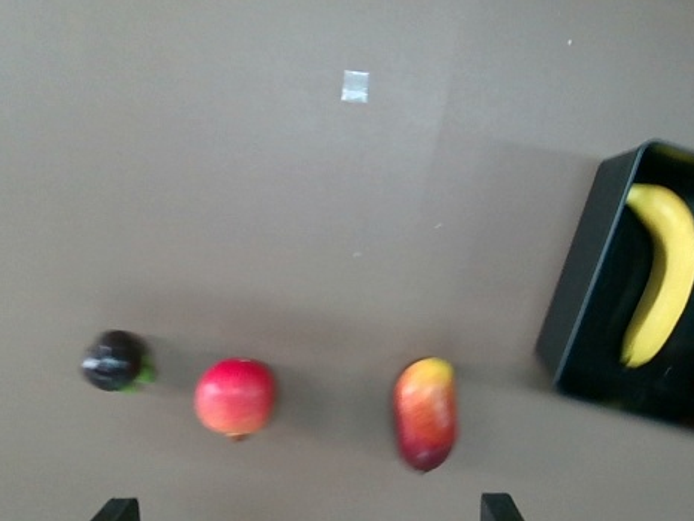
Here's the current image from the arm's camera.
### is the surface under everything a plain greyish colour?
yes, plain greyish

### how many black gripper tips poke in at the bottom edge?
There are two gripper tips at the bottom edge.

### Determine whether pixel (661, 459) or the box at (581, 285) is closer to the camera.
The box at (581, 285), it seems.

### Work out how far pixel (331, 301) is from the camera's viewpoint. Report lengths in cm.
Roughly 61.3 cm from the viewpoint.

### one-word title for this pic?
Fruit

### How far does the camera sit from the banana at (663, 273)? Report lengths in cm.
About 57.2 cm.

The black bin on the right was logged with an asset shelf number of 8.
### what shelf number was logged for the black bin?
shelf number 8

